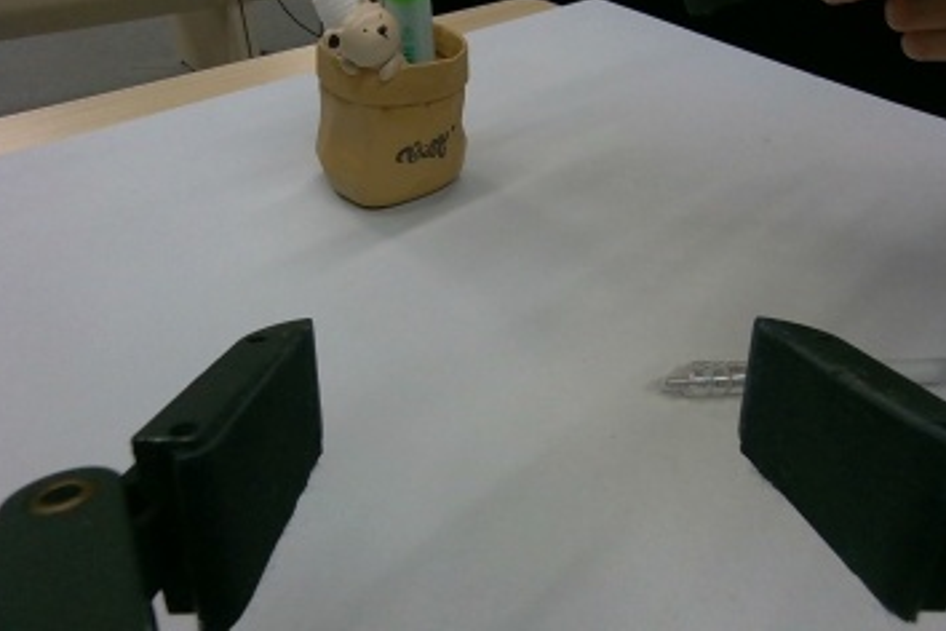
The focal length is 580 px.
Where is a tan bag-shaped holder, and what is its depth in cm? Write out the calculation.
Pixel: (388, 132)
Edge pixels: (320, 118), (459, 114)
Apparent span = sqrt((459 - 320)**2 + (118 - 114)**2) = 139 px
Physical span ~ 7.2 cm
Depth = focal length * physical span / apparent span = 580 * 7.2 / 139 = 30.0 cm
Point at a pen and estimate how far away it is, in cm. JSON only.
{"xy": [704, 378], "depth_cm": 24.7}
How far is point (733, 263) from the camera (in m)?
0.313
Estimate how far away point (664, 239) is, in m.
0.324
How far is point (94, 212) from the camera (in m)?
0.301
